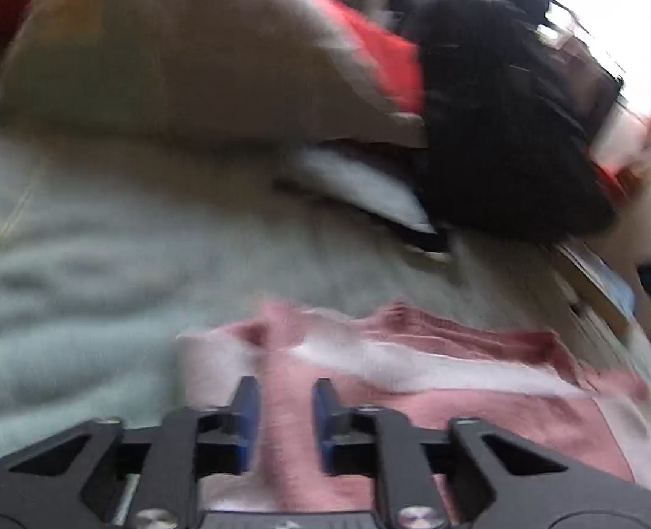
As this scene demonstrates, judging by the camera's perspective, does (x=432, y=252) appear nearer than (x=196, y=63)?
No

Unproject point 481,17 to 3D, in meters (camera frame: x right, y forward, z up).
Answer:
(0.217, 0.521, 0.335)

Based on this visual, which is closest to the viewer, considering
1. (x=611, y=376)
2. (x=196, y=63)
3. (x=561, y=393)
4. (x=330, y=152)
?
(x=561, y=393)

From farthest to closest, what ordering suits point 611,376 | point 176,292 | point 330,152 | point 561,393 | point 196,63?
1. point 330,152
2. point 611,376
3. point 196,63
4. point 561,393
5. point 176,292

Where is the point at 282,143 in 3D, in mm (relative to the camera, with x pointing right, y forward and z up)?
(-44, 459, 127)

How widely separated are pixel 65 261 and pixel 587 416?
0.406m

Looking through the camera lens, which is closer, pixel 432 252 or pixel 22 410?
pixel 22 410

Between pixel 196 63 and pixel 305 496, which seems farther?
pixel 196 63

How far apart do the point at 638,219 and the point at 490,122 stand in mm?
1668

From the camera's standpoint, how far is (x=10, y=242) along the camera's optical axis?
0.205 metres

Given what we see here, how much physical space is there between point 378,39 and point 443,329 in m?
0.559

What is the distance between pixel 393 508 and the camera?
2.45 inches

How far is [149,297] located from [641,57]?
2555 mm

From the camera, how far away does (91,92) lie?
32.9cm

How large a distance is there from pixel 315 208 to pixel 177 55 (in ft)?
0.629

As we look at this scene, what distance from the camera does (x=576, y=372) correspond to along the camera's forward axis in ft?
1.289

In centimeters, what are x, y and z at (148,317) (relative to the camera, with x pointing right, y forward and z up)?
(-9.2, 22.2, -2.8)

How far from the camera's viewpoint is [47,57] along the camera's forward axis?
303mm

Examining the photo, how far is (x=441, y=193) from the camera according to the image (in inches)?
21.25

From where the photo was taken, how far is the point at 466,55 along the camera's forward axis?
1.667 ft

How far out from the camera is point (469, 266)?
49.7cm

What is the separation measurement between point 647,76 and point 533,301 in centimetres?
195.4

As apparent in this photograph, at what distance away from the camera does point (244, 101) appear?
15.96 inches
